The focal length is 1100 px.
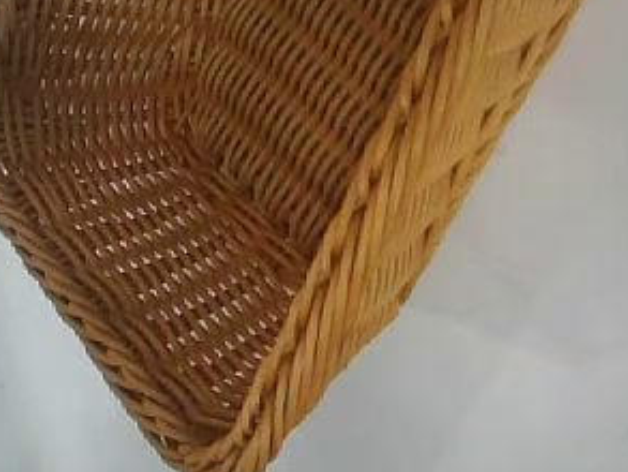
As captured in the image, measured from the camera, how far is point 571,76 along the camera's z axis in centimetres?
30.9

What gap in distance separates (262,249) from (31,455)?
254 mm

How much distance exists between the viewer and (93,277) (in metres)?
0.358

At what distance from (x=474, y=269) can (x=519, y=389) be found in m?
0.039

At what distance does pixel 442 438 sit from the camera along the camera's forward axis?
0.364 meters

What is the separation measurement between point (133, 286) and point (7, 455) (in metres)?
0.276

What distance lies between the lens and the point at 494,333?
13.45 inches

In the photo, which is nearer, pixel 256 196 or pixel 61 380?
pixel 256 196

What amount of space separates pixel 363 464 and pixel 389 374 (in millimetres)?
39

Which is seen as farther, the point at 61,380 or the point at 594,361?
the point at 61,380

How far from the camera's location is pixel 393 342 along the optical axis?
14.70 inches

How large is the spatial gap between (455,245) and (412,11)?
73 millimetres

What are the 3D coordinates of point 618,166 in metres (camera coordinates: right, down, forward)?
(0.084, -0.019, 0.302)

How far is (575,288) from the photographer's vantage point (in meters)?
0.315

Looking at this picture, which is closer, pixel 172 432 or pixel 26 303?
pixel 172 432

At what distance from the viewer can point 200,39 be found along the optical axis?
39.5 centimetres

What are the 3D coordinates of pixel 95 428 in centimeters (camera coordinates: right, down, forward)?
(-10.4, 9.1, 52.7)

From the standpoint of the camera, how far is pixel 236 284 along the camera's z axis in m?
0.371

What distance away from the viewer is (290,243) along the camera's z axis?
0.382 meters

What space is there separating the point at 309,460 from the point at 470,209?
130 mm

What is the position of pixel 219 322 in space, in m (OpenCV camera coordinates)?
(-0.030, 0.028, 0.351)
